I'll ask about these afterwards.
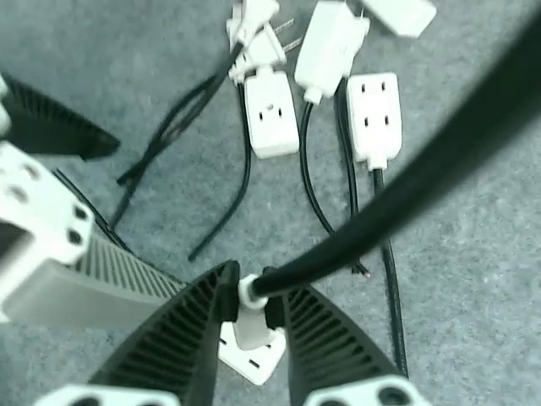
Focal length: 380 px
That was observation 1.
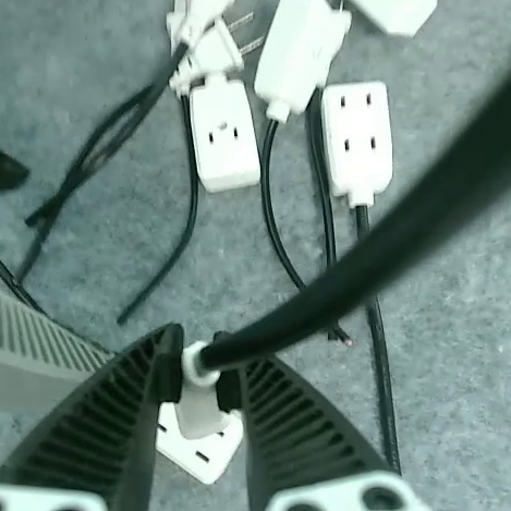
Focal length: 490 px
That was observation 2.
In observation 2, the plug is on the right.
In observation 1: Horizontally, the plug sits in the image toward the right.
